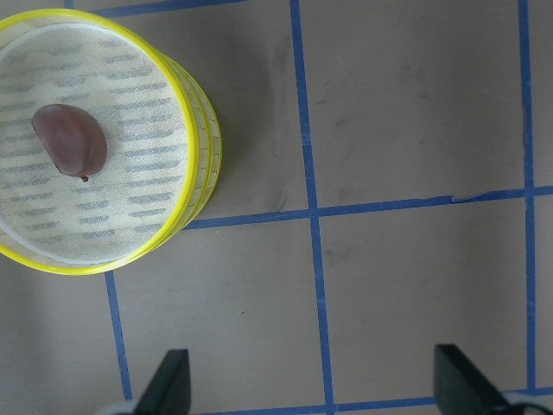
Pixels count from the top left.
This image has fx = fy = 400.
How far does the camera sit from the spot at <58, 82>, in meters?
0.355 m
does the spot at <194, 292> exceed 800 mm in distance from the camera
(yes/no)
No
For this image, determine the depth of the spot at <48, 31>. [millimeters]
341 mm
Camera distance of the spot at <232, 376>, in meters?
0.480 m
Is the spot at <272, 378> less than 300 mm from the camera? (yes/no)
No
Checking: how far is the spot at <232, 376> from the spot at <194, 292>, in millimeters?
113 mm
